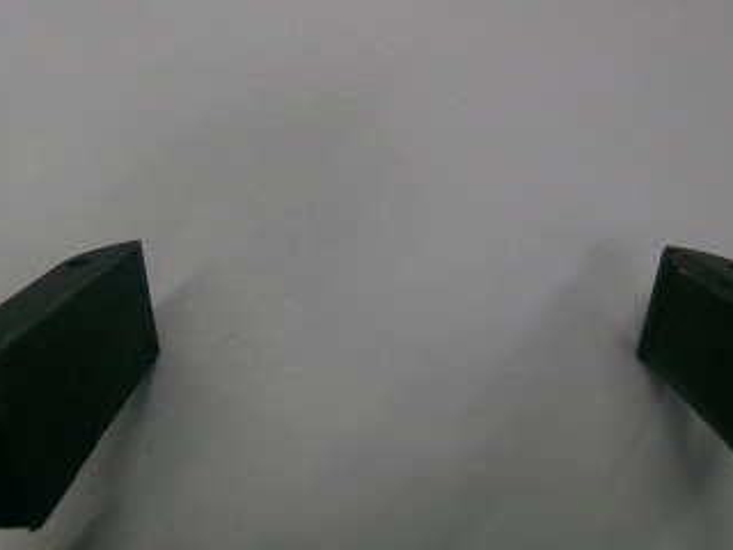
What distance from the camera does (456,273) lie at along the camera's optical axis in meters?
0.105

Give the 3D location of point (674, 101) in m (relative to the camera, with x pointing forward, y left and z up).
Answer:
(0.126, -0.079, 0.044)

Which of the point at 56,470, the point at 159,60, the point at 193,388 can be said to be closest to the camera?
the point at 56,470

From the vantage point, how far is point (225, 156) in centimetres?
11.6

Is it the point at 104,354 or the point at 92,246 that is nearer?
the point at 104,354

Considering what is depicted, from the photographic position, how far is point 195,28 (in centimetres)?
13.1

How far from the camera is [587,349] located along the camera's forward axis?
0.099 meters

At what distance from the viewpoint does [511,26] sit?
0.442ft

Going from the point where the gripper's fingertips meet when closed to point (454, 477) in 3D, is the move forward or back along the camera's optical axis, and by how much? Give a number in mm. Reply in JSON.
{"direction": "back", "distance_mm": 23}

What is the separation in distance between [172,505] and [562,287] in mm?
86

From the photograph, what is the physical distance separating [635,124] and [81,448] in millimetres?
134

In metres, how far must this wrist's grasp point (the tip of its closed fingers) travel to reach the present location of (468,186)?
0.026

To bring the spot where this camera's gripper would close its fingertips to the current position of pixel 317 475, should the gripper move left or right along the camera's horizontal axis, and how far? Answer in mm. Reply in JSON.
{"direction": "left", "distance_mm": 19}

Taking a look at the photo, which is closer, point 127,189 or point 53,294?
point 53,294

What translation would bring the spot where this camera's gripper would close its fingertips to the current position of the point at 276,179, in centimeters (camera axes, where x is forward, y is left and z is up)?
(0.2, 3.0, 2.4)

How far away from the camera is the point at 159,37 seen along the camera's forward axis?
13.0 centimetres

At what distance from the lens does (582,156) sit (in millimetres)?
118

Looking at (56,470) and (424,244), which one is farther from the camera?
(424,244)

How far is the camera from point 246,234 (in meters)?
0.108

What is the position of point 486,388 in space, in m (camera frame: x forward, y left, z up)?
(0.096, -0.023, -0.022)

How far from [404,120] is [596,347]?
6.8cm

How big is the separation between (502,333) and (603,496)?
0.110 feet

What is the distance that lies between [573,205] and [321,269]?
0.059 metres

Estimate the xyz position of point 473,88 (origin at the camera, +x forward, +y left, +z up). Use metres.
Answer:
(0.126, -0.027, 0.047)

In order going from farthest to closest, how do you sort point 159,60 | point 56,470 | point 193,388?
point 159,60
point 193,388
point 56,470

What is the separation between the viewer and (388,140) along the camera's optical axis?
0.119m

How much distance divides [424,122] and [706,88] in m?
0.076
